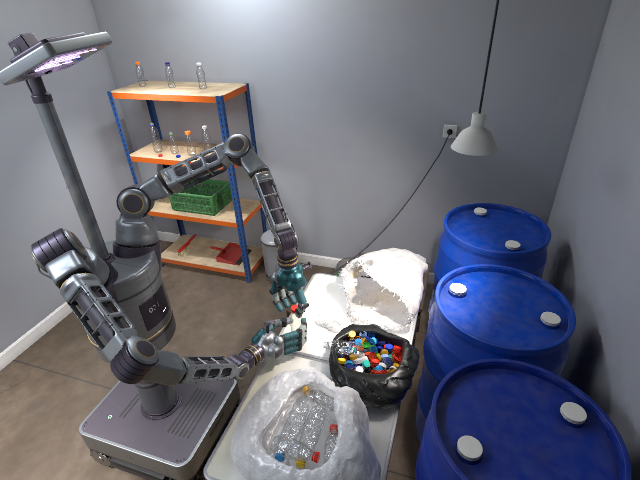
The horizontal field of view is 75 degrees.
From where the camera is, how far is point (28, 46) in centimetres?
123.4

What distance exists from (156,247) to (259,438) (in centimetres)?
87.1

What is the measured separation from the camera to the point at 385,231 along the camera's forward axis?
3231mm

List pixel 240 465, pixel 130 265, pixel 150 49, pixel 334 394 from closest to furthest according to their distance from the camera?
1. pixel 240 465
2. pixel 334 394
3. pixel 130 265
4. pixel 150 49

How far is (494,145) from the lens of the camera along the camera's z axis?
1396 mm

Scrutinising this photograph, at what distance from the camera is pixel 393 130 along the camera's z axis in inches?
110.38

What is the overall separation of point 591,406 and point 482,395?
0.32 meters

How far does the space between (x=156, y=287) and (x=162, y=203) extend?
1.95m

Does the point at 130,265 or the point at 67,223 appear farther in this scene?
the point at 67,223

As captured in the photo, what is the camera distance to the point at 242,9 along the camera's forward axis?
2.71 m

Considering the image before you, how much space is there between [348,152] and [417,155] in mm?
488

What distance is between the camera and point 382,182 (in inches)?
119.11

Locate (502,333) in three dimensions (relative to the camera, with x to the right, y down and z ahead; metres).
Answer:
(0.713, 0.365, 1.619)

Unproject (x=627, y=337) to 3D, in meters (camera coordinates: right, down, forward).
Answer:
(1.060, 0.336, 1.429)

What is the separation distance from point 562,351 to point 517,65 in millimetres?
1649

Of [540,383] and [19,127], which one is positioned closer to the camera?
[540,383]

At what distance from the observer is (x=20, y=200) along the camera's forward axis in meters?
2.72

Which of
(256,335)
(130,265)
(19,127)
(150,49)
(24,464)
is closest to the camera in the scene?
(130,265)

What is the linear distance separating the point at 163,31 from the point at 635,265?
10.209 ft

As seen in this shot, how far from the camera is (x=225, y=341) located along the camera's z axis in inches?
113.30

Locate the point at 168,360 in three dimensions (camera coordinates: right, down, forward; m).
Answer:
(-0.482, 0.383, 1.319)

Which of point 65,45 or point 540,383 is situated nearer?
point 65,45

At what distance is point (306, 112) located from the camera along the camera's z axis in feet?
9.62
